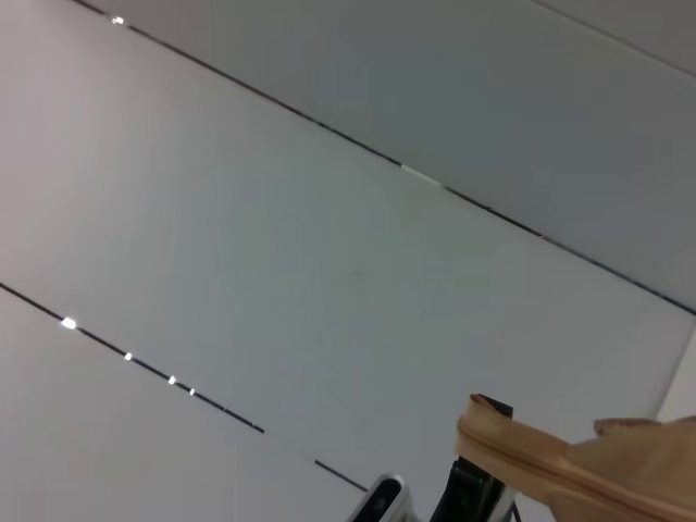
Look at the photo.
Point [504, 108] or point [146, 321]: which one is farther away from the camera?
point [146, 321]

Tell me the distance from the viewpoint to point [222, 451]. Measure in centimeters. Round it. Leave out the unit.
83

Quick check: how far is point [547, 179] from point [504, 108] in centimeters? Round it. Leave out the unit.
12

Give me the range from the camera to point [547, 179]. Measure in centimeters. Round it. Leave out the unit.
76

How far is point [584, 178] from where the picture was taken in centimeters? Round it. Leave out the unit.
72

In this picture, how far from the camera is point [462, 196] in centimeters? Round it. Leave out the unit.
90

